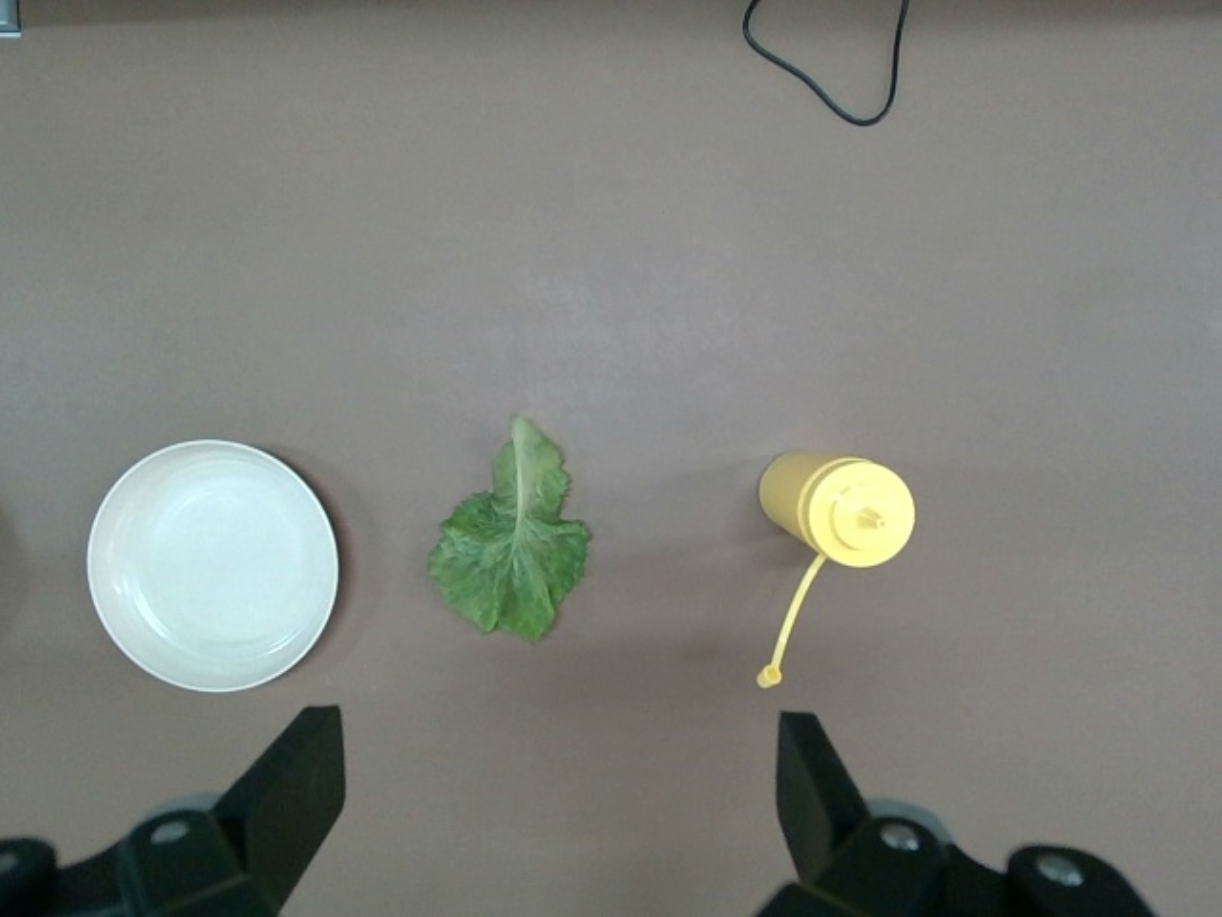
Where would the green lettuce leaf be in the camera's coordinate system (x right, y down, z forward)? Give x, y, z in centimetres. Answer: (-8.1, 6.6, 58.2)
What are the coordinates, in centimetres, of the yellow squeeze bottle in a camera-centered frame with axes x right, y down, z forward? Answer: (12.7, 2.9, 41.9)
